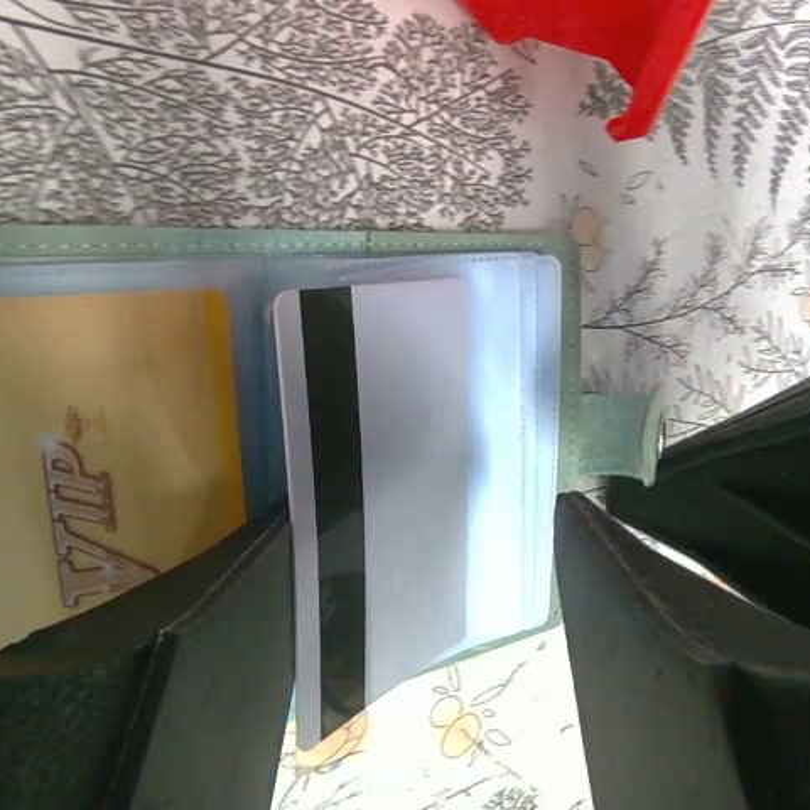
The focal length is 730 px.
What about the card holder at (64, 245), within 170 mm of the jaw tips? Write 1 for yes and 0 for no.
1
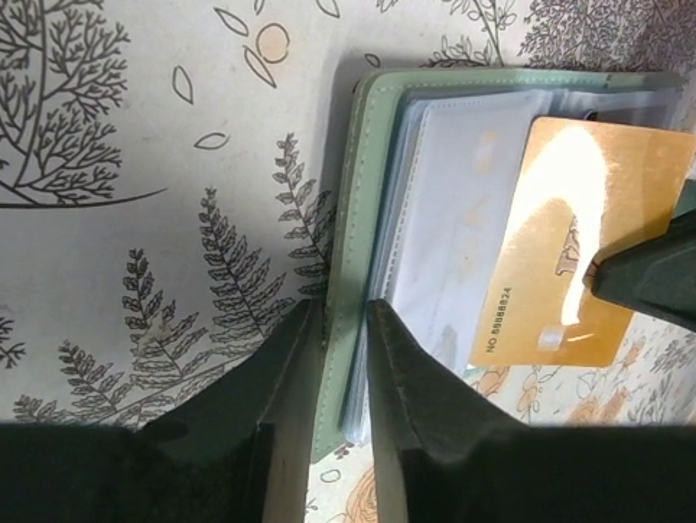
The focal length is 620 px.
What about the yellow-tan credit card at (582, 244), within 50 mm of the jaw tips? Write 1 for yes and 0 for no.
0
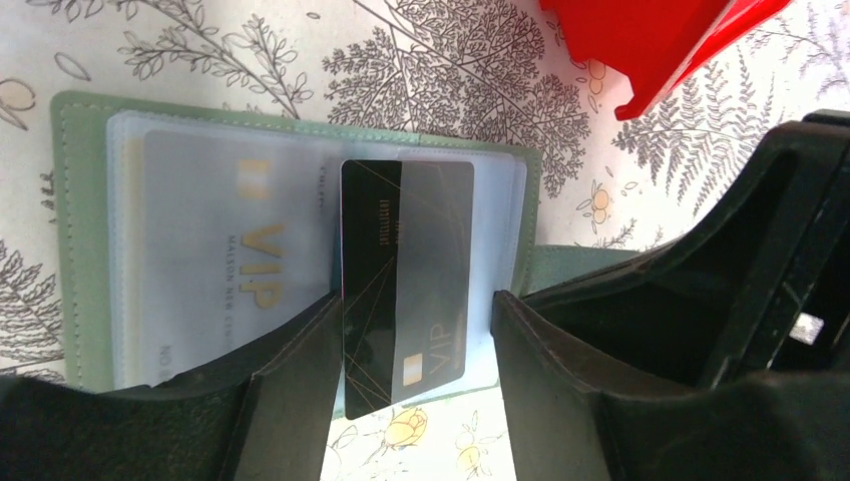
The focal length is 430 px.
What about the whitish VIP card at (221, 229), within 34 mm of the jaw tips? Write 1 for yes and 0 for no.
0
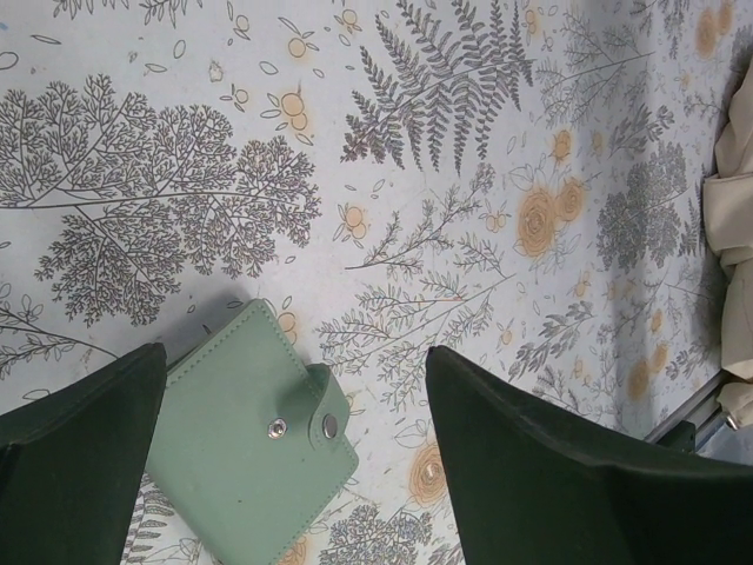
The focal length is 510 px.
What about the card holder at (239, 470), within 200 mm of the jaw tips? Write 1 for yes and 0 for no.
1
